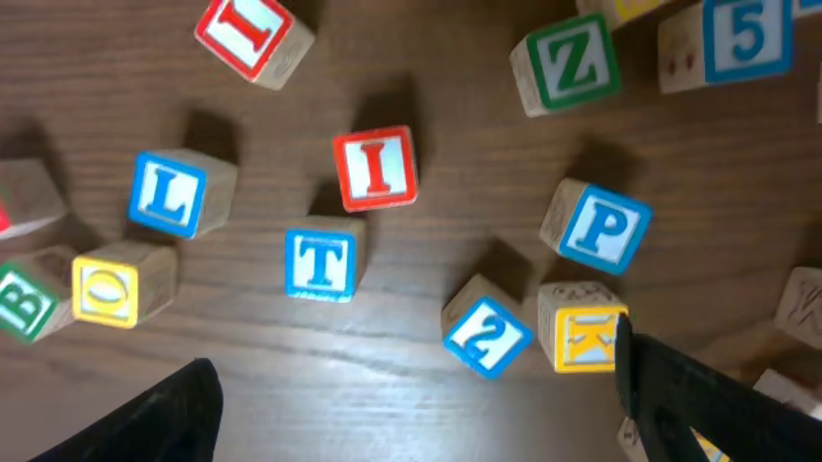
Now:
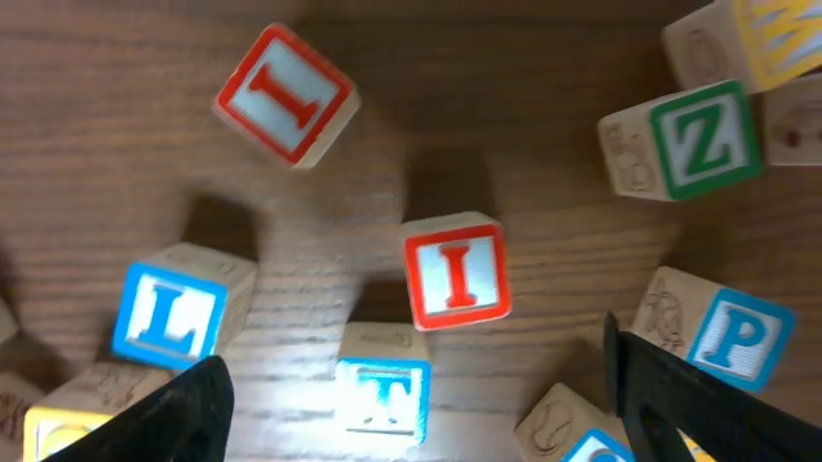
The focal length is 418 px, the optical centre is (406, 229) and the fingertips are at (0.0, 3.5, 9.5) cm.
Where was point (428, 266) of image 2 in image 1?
[353, 160]
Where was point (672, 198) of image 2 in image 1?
[547, 109]
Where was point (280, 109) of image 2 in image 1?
[241, 36]
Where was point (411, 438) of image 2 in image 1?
[342, 295]
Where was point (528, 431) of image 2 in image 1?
[448, 309]
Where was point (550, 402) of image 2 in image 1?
[466, 287]
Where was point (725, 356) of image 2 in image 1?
[593, 242]
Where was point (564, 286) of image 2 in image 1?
[482, 194]
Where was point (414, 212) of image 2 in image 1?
[357, 127]
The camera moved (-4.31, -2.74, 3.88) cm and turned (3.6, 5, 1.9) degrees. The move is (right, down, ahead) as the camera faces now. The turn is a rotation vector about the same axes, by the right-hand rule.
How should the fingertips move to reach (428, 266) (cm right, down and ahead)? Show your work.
In image 1: (353, 160)
Lens distortion: small
With the camera's turn undone = (353, 160) rotated by (-3.6, -5, -1.9) degrees = (314, 188)
Disparity in x = 314 - 428 = -114 px
Pixels from centre = 314 - 406 = -92 px
Depth = (focal length * move right - pixels from centre * move ahead) / disparity = (418 * (-4.31) - (-92) * 3.88) / (-114) = (-1801.58 - (-356.96)) / (-114) = -1444.62 / (-114) = 12.7 cm
Right of the camera = (x - centre x) * depth / focal length = (428 - 406) * 12.7 / 418 = 0.7 cm
Down from the camera = (y - centre y) * depth / focal length = (266 - 229) * 12.7 / 418 = 1.1 cm
Offset = (right, down, depth) - fingertips = (0.7, 1.1, 12.7) - (0.0, 3.5, 9.5) = (0.7, -2.4, 3.2) cm
If I closed now, would that point be between the fingertips? no
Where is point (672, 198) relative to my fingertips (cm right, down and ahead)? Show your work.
In image 1: (547, 109)
Lens distortion: small
With the camera's turn undone = (547, 109) rotated by (-3.6, -5, -1.9) degrees = (502, 136)
Disparity in x = 502 - 672 = -170 px
Pixels from centre = 502 - 406 = 96 px
Depth = (focal length * move right - pixels from centre * move ahead) / disparity = (418 * (-4.31) - 96 * 3.88) / (-170) = (-1801.58 - 372.48) / (-170) = -2174.06 / (-170) = 12.8 cm
Right of the camera = (x - centre x) * depth / focal length = (672 - 406) * 12.8 / 418 = 8.1 cm
Down from the camera = (y - centre y) * depth / focal length = (198 - 229) * 12.8 / 418 = -0.9 cm
Offset = (right, down, depth) - fingertips = (8.1, -0.9, 12.8) - (0.0, 3.5, 9.5) = (8.1, -4.4, 3.3) cm
If I closed now, would that point be between the fingertips? no
